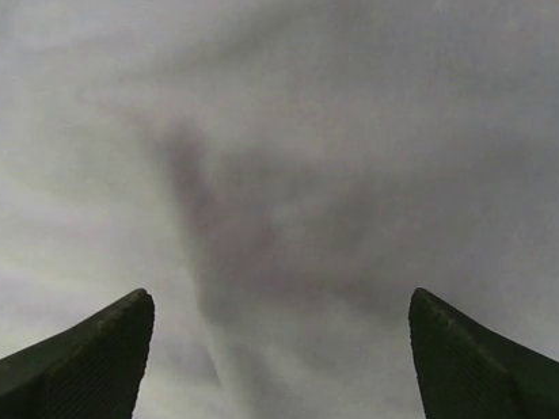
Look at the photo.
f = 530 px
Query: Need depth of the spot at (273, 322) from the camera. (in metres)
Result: 0.184
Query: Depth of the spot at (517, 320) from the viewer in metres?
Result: 0.160
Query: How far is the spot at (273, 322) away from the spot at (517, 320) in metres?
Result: 0.079
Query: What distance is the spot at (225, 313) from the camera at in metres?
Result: 0.188
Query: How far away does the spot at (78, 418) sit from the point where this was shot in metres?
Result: 0.096
